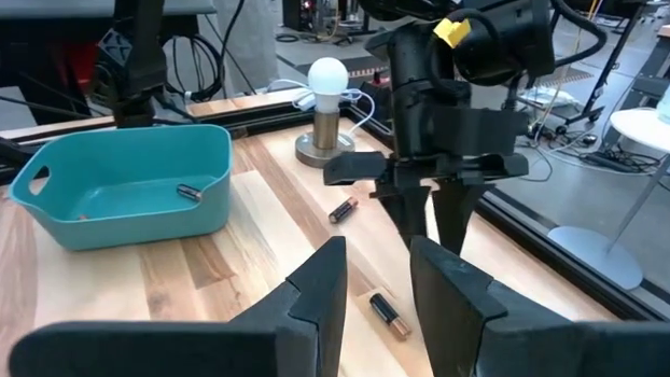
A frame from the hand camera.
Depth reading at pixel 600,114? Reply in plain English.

The depth is 114.4 inches.

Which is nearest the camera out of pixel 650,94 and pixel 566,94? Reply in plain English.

Pixel 650,94 is closest.

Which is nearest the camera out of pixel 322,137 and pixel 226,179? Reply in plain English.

Pixel 226,179 is the nearer one.

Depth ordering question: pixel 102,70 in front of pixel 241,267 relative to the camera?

No.

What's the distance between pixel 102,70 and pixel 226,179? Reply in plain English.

roughly 9.6 inches

